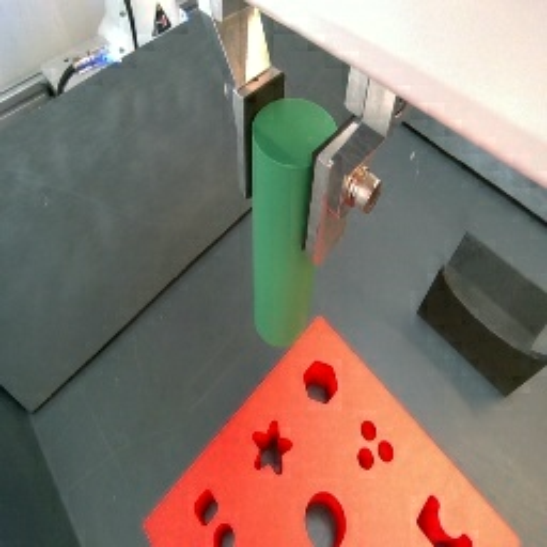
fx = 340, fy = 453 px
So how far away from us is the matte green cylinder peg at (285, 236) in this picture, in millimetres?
Estimated at 146 millimetres.
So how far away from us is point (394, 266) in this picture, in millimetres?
Estimated at 459 millimetres.
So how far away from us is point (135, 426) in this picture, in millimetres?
Estimated at 372 millimetres.
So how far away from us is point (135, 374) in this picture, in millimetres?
Estimated at 397 millimetres.
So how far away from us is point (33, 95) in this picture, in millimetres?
Estimated at 662 millimetres.
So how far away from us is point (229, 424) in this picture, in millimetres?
Estimated at 323 millimetres.
